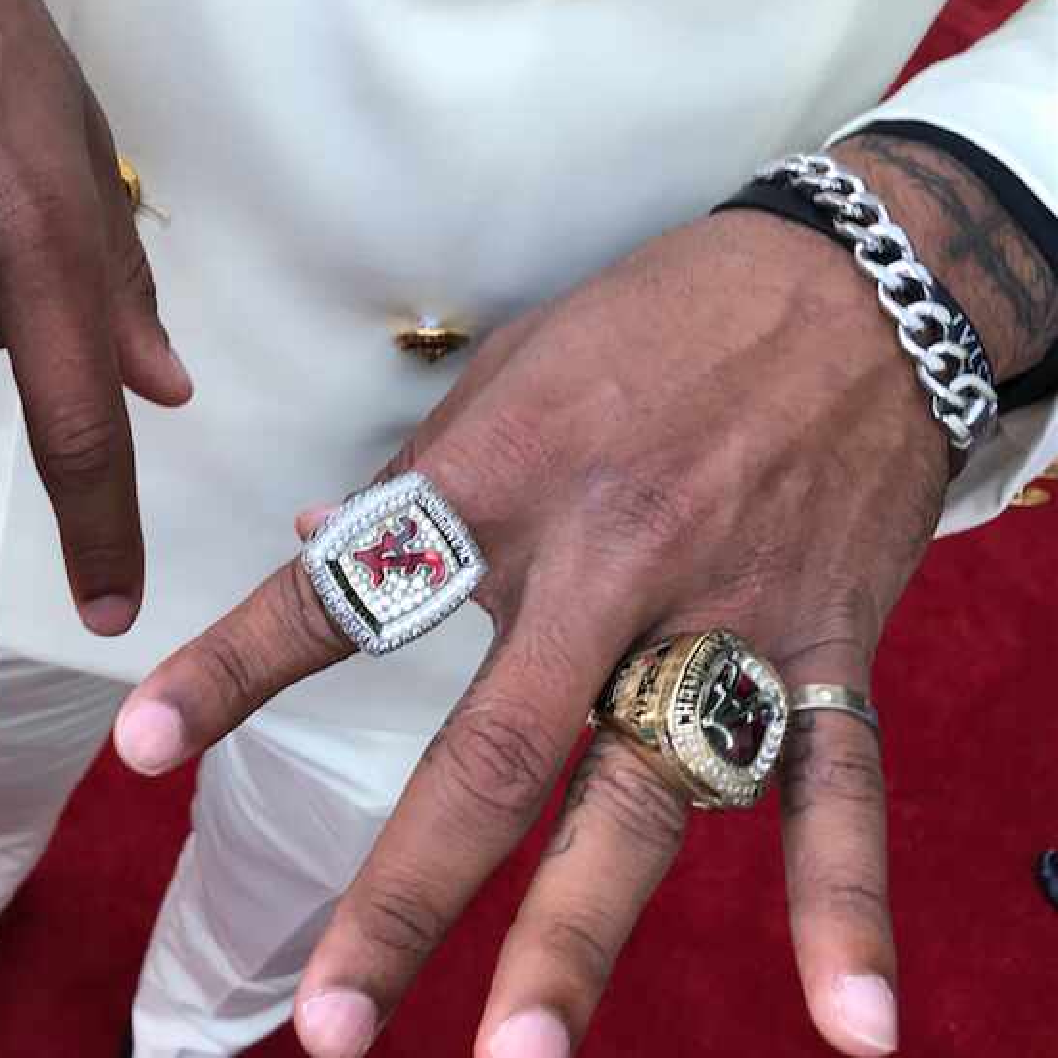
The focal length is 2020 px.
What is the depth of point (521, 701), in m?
0.378
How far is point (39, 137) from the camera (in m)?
0.408
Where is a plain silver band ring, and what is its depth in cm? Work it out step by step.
Position in the image: (834, 701)
Edges: (792, 692), (880, 717)
Apparent span = sqrt((880 - 792)**2 + (717 - 692)**2) = 91 px
Actual span ~ 1.7 cm
Distance from the camera = focal length * actual span / apparent span = 2020 * 1.7 / 91 = 37.7 cm
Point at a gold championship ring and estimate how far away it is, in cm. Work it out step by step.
Position in the image: (701, 715)
Edges: (623, 661), (774, 767)
Apparent span = sqrt((774 - 623)**2 + (767 - 661)**2) = 184 px
Actual span ~ 3.4 cm
Distance from the camera = focal length * actual span / apparent span = 2020 * 3.4 / 184 = 37.3 cm
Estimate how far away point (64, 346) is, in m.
0.407
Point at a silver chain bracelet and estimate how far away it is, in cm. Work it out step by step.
Position in the image: (901, 292)
Edges: (805, 154), (989, 431)
Apparent span = sqrt((989 - 805)**2 + (431 - 154)**2) = 333 px
Actual span ~ 6.9 cm
Distance from the camera = focal length * actual span / apparent span = 2020 * 6.9 / 333 = 41.9 cm
